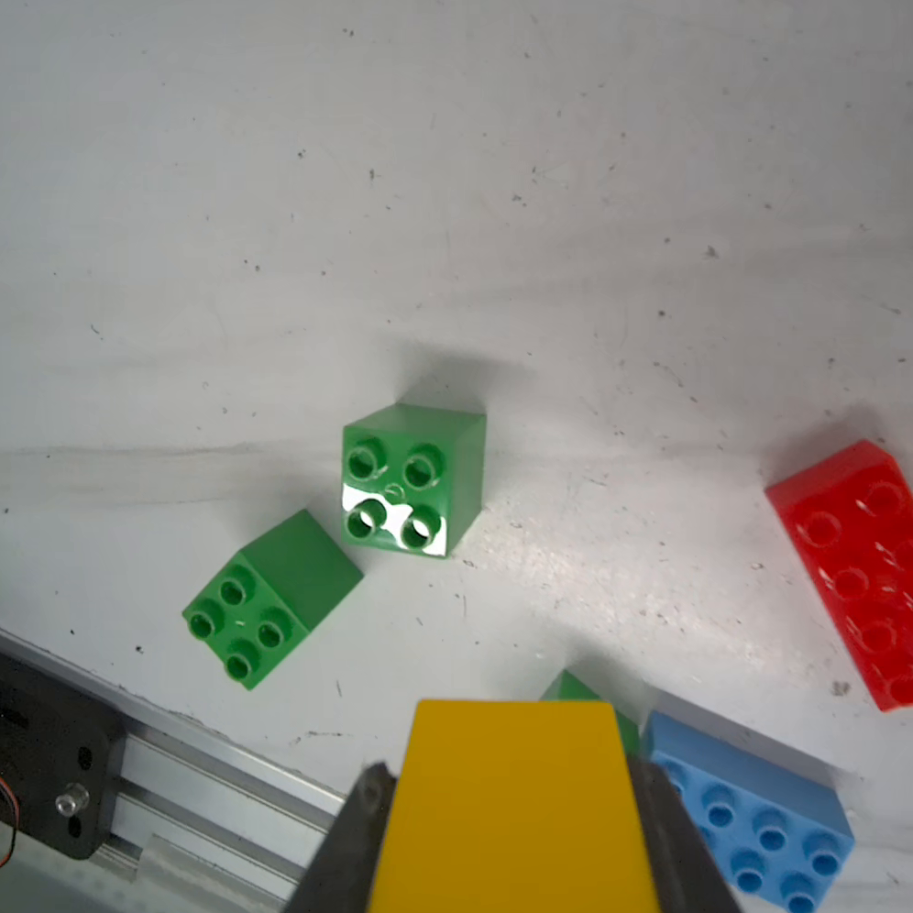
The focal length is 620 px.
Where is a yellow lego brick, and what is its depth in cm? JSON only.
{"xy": [511, 902], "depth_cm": 6.7}
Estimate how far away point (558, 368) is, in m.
0.190
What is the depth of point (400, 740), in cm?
23.0
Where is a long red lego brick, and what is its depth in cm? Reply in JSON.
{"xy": [847, 509], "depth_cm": 16.4}
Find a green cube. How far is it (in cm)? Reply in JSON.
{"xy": [273, 593], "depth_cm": 18.2}
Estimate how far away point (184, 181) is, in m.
0.201
